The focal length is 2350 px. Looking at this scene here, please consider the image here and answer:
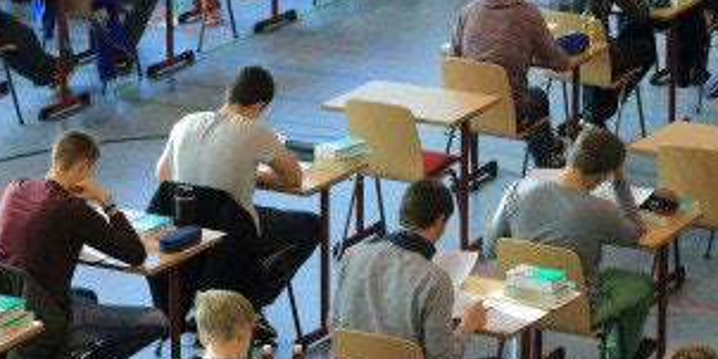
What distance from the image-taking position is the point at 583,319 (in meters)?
9.77

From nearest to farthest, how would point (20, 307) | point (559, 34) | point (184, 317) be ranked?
point (20, 307) → point (184, 317) → point (559, 34)

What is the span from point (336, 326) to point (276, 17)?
7.39 meters

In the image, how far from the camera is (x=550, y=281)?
934 cm

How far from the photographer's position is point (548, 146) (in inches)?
505

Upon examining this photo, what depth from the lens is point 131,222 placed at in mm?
10271

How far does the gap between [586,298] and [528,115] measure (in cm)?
287

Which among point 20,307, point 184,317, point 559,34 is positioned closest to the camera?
point 20,307

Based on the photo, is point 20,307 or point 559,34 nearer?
point 20,307

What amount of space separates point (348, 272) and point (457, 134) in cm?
492

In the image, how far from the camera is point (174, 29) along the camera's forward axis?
16151 millimetres

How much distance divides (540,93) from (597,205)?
280cm

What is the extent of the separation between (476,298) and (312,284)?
2.43 meters

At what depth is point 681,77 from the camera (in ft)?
48.1

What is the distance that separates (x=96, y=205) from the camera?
35.0 ft

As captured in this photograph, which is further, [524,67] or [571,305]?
[524,67]

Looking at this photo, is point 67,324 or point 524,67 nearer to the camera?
point 67,324

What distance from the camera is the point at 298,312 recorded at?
11.3 metres

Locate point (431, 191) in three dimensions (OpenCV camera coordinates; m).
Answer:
(0.28, 0.05, 8.97)

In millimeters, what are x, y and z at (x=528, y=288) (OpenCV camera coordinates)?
(678, 436, 9381)

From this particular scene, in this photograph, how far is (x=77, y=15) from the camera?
14.7 m

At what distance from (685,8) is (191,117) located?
13.5 ft

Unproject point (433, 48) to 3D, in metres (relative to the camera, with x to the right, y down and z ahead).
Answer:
(0.49, -0.86, 15.59)
